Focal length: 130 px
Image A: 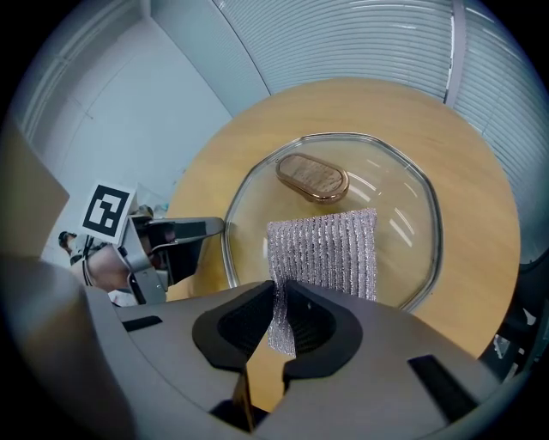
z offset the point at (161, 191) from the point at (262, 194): 146cm
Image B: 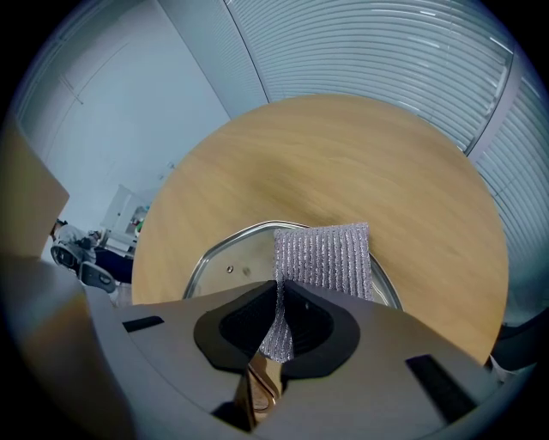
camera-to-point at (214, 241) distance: 20cm
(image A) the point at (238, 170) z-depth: 28cm
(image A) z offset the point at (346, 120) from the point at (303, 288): 13cm
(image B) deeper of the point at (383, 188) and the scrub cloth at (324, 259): the point at (383, 188)
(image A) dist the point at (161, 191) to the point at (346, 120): 257cm
